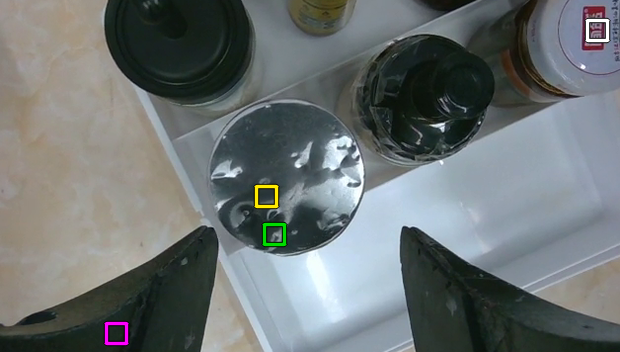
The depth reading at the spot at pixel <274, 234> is 15 centimeters.
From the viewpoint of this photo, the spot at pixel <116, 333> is 7 centimeters away.
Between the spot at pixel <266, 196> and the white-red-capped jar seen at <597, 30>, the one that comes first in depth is the spot at pixel <266, 196>.
